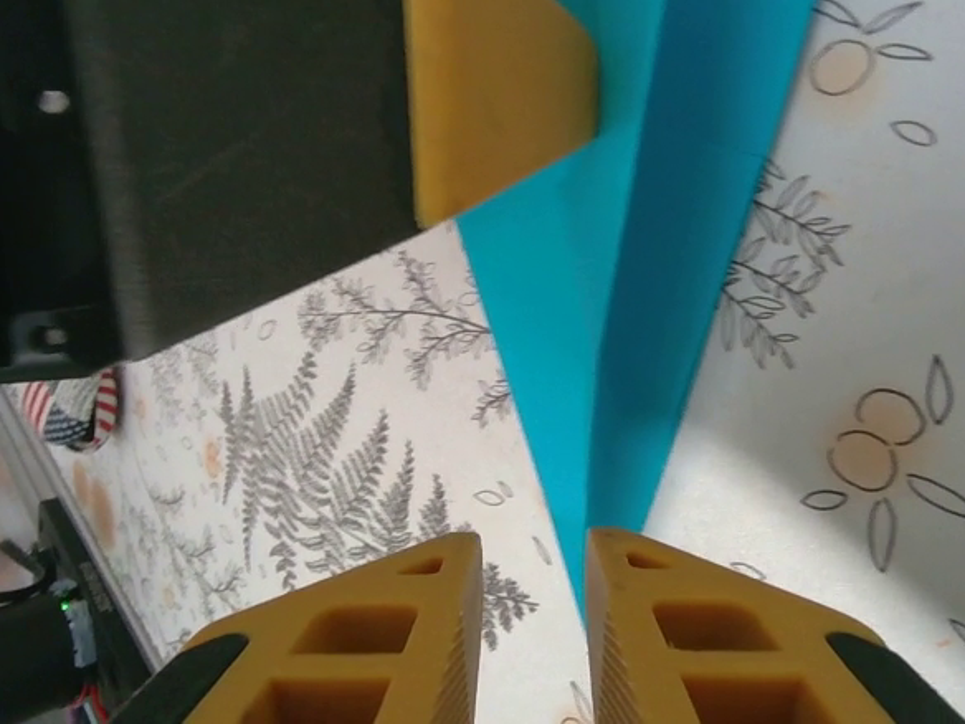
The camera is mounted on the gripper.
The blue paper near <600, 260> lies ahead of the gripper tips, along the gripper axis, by 4.6 cm.
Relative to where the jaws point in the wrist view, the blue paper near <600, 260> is 2.9 cm up.
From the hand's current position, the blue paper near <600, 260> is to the right.
